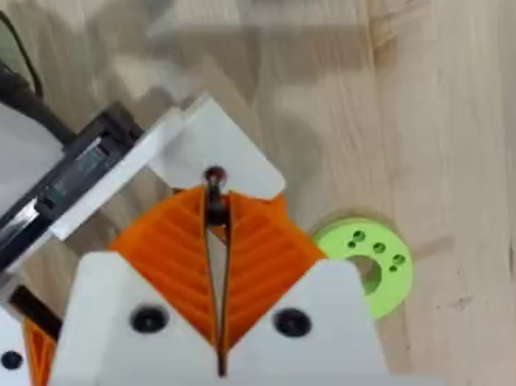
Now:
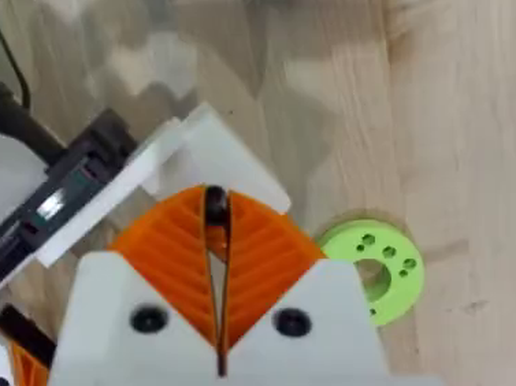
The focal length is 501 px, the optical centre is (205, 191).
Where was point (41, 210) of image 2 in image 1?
[58, 186]
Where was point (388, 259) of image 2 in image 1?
[377, 255]
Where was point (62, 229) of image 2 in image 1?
[76, 204]
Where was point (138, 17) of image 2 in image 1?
[140, 25]
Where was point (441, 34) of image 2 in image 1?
[423, 42]
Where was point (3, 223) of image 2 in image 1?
[19, 201]
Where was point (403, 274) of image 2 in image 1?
[392, 270]
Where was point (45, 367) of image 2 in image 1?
[54, 342]
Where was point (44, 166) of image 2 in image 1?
[60, 145]
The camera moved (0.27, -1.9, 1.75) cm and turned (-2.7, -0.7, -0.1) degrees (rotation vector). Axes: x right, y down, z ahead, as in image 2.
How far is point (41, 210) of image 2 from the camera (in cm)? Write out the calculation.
In image 1: (58, 186)
Lens distortion: small
With the camera's turn undone = (58, 186) rotated by (2.7, 0.7, 0.1) degrees = (64, 162)
Shift in y = 162 - 210 = -48 px
Pixels from centre = 162 - 191 = -29 px
Depth = (focal length * move down - pixels from centre * move ahead) / shift = (501 * (-1.9) - (-29) * 1.75) / (-48) = (-951.9 - (-50.75)) / (-48) = -901.15 / (-48) = 18.8 cm
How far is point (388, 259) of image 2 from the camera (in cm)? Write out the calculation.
In image 1: (377, 255)
Lens distortion: small
With the camera's turn undone = (377, 255) rotated by (2.7, 0.7, 0.1) degrees = (383, 232)
Shift in y = 232 - 259 = -27 px
Pixels from centre = 232 - 191 = 41 px
Depth = (focal length * move down - pixels from centre * move ahead) / shift = (501 * (-1.9) - 41 * 1.75) / (-27) = (-951.9 - 71.75) / (-27) = -1023.65 / (-27) = 37.9 cm
